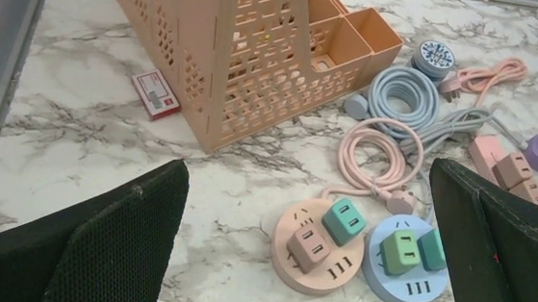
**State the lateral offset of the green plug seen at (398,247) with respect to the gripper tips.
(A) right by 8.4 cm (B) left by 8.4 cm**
A

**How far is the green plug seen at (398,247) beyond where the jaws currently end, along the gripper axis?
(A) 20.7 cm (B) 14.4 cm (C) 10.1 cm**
C

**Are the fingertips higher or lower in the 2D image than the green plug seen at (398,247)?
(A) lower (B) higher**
B

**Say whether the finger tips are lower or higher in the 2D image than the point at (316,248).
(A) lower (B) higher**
B

